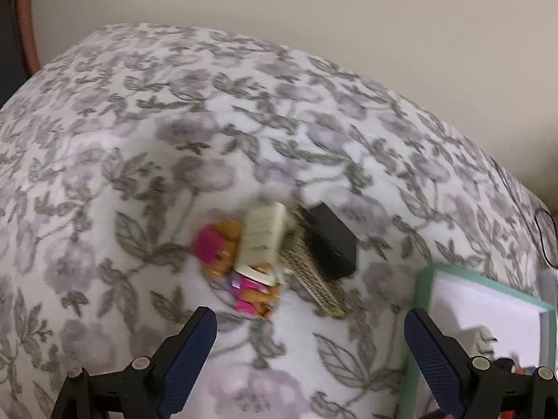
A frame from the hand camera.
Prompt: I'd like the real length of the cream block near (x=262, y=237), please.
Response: 5.9 cm

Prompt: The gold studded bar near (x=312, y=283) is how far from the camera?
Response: 18.1 cm

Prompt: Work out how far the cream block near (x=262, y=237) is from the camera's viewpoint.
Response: 17.1 cm

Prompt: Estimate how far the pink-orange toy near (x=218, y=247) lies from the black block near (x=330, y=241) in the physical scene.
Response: 8.0 cm

